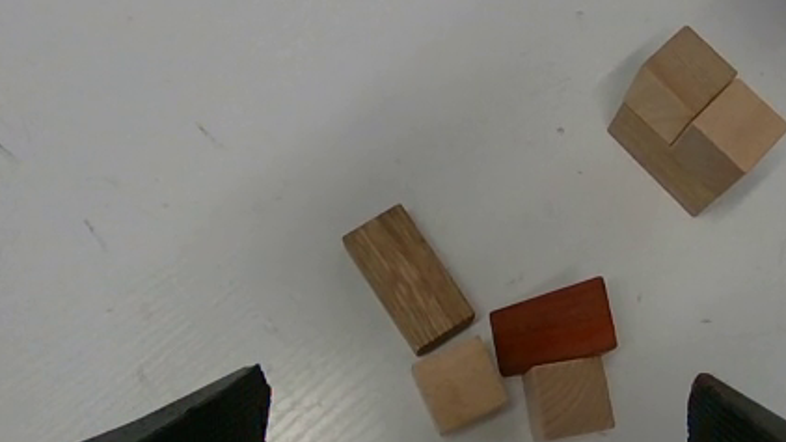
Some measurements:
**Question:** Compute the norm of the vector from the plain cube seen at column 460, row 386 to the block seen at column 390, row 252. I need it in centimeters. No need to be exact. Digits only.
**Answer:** 7

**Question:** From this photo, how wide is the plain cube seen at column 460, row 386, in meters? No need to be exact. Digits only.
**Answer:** 0.03

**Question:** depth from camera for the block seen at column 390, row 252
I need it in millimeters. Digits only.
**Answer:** 312

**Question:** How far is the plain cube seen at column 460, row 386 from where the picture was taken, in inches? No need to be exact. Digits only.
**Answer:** 11

